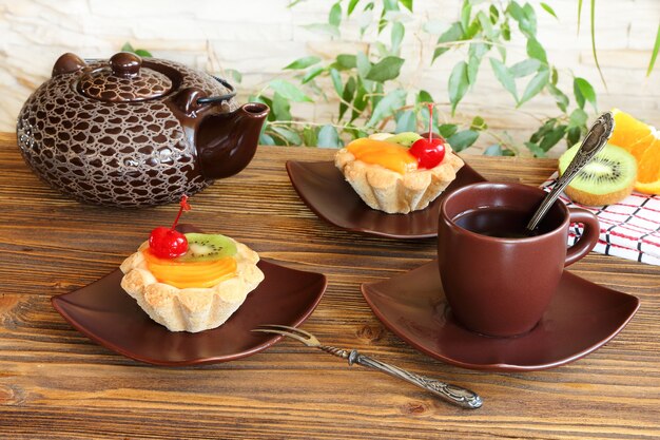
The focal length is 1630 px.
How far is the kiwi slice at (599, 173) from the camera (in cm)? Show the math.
Edges: (558, 169), (637, 169)
Actual span ≈ 5.1 cm
Span in pixels = 637 - 558 = 79 px
Distance from the camera = focal length · actual span / span in pixels = 1630 · 5.1 / 79 = 105.2 cm
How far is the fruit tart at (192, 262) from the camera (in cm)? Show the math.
Edges: (231, 238), (154, 321)
Actual span ≈ 6.1 cm
Span in pixels = √((231 - 154)² + (321 - 238)²) = 113 px
Distance from the camera = focal length · actual span / span in pixels = 1630 · 6.1 / 113 = 88.0 cm
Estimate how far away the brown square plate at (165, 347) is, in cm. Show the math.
Edges: (53, 306), (326, 287)
Actual span ≈ 14.8 cm
Span in pixels = √((326 - 53)² + (306 - 287)²) = 274 px
Distance from the camera = focal length · actual span / span in pixels = 1630 · 14.8 / 274 = 88.0 cm
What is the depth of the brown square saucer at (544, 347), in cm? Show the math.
Edges: (361, 290), (638, 309)
Actual span ≈ 15.0 cm
Span in pixels = √((638 - 361)² + (309 - 290)²) = 278 px
Distance from the camera = focal length · actual span / span in pixels = 1630 · 15.0 / 278 = 87.9 cm
